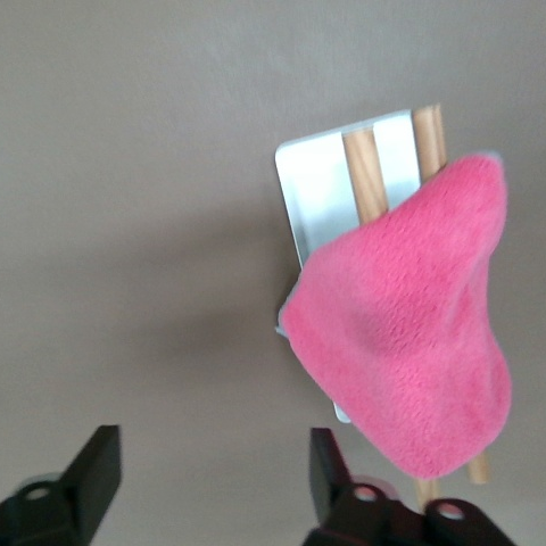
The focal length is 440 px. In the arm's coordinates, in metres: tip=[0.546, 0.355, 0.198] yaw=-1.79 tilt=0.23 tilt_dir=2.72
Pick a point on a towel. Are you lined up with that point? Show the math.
Towel: at (385, 321)
Going straight down, the gripper lands at: (242, 277)
Offset right in the picture ~ 0.077 m
Offset up in the picture ~ 0.022 m, ignoring height (the point only appears below the landing spot because of the viewpoint)
Picture right, in the arm's axes = (cos(yaw), sin(yaw)) = (cos(-1.79), sin(-1.79)) = (-0.217, -0.976)
Picture up, in the arm's axes = (-sin(yaw), cos(yaw)) = (0.976, -0.217)
Move = offset right * picture right + offset up * picture up = 0.077 * (-0.217, -0.976) + 0.022 * (0.976, -0.217) = (0.005, -0.080) m
Goal = tip + move = (0.546, 0.355) + (0.005, -0.080) = (0.551, 0.275) m
Distance to move = sqrt(0.005**2 + (-0.080)**2) = 0.080 m
Lined up (within 0.02 m)? 0.080 >= 0.02, so no
